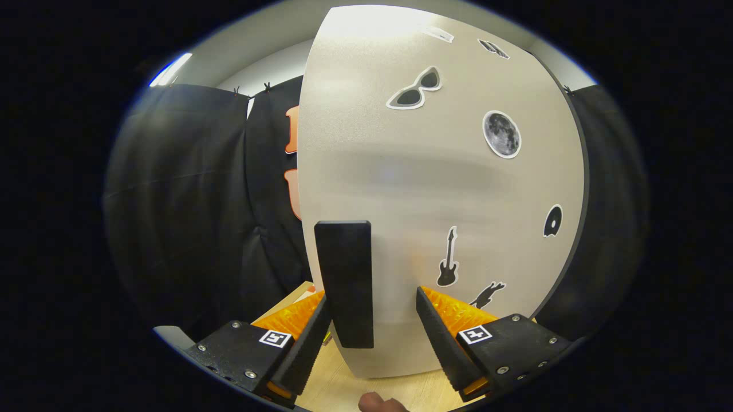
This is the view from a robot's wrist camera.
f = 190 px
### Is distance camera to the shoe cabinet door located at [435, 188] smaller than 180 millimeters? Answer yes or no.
Yes

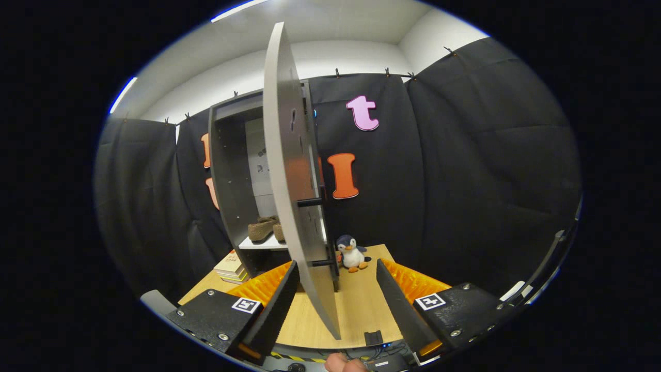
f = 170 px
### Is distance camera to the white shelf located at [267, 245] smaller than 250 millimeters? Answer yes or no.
No

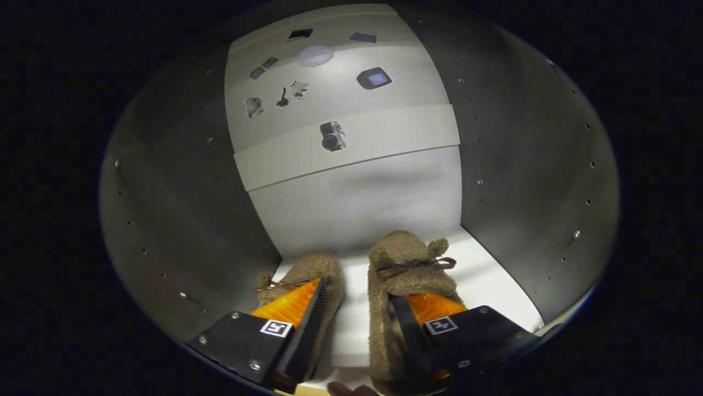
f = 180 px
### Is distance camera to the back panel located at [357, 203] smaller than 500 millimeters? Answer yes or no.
Yes

